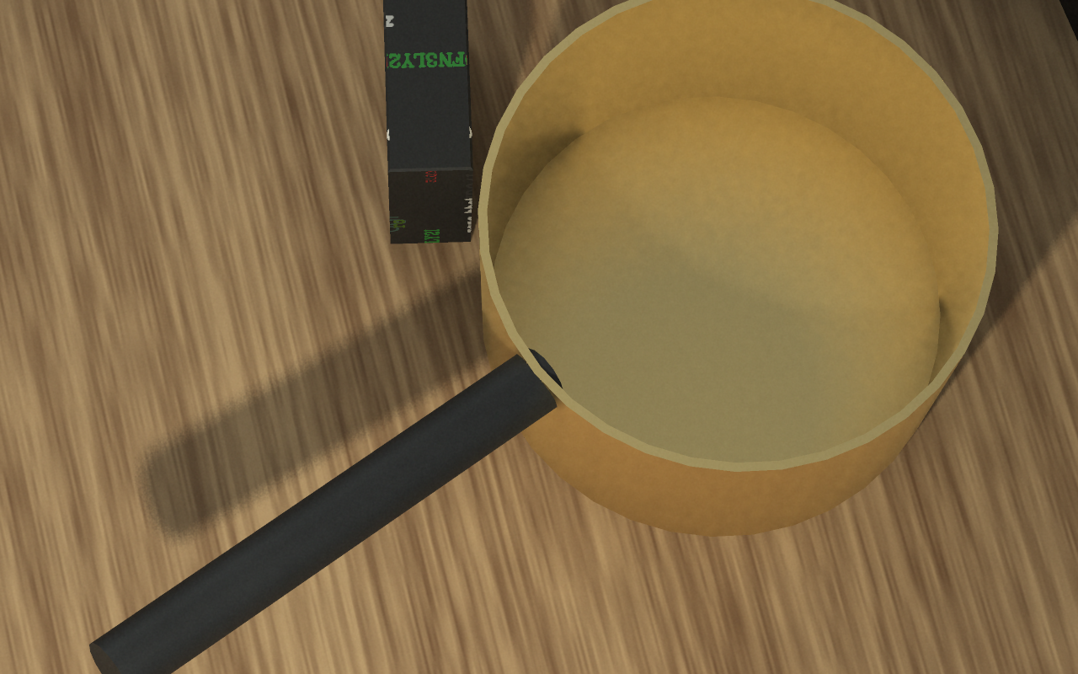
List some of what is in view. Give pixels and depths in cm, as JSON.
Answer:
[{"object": "box", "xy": [428, 120], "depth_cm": 109.9}]

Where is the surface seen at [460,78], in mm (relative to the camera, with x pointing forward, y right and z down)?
(1104, -26, -87)

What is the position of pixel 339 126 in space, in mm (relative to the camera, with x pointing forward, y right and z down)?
(1177, -71, -75)

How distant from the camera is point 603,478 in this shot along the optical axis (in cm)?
110.1

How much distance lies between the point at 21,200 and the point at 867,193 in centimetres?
30.1

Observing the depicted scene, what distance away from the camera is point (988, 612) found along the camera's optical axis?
113.1cm

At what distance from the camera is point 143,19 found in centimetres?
118.8

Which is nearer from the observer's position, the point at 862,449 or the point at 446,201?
the point at 862,449

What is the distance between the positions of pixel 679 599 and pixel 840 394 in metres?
0.092

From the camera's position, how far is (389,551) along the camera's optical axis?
113.1 centimetres

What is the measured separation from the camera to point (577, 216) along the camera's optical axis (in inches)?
45.90

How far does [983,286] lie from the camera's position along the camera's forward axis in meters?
1.066

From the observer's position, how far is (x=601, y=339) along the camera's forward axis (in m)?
1.152

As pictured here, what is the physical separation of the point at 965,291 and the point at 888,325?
0.056 meters

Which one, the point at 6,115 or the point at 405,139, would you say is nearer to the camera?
the point at 405,139

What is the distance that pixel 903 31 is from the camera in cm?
119.5

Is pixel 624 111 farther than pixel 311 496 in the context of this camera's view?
Yes

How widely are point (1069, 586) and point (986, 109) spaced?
0.583 ft
